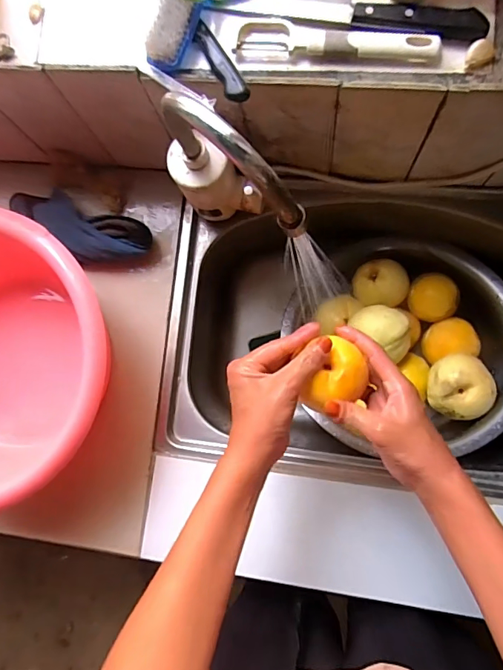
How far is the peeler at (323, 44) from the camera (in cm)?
42.5
